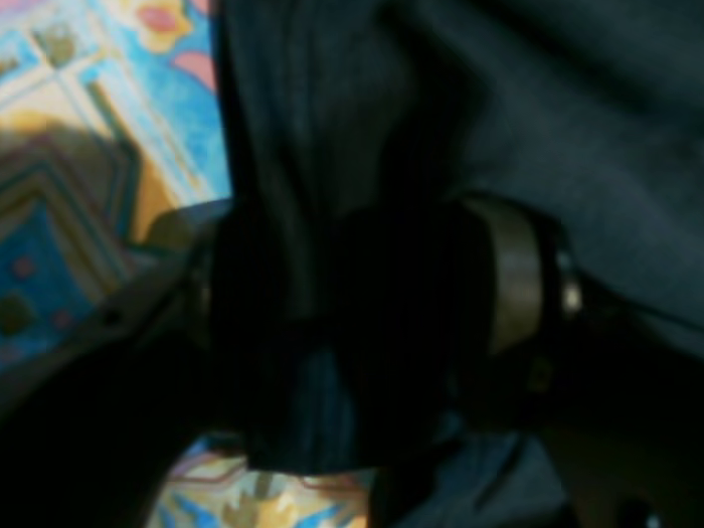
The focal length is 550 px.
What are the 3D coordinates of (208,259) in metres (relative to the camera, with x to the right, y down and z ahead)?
(-0.022, -0.001, 0.086)

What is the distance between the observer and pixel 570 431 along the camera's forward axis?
8.3 centimetres

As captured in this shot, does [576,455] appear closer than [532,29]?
Yes

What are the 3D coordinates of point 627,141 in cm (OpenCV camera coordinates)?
(6.4, -2.8, 12.3)

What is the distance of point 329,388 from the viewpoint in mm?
121

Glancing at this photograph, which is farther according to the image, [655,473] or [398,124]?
[398,124]

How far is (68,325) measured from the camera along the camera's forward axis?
119 mm

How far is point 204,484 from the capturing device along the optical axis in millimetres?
135

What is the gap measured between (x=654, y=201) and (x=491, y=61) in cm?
5.3

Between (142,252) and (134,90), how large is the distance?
0.033 meters

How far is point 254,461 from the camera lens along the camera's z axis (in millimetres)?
133

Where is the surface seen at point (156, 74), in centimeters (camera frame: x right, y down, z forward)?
(-3.9, -3.8, 11.3)

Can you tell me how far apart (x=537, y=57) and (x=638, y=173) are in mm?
37

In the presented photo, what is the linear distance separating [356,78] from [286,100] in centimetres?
1.5

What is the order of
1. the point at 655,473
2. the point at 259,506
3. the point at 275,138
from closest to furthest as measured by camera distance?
the point at 655,473
the point at 275,138
the point at 259,506

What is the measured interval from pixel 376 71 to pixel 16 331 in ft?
0.302

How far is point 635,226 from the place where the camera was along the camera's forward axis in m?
0.126

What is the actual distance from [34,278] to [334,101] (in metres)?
0.072

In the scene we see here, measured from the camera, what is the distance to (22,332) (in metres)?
0.117

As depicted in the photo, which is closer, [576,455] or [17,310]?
[576,455]

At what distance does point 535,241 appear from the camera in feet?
0.272

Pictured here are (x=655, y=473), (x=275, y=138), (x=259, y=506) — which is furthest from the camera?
(x=259, y=506)

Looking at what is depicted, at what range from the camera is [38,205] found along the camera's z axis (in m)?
0.113
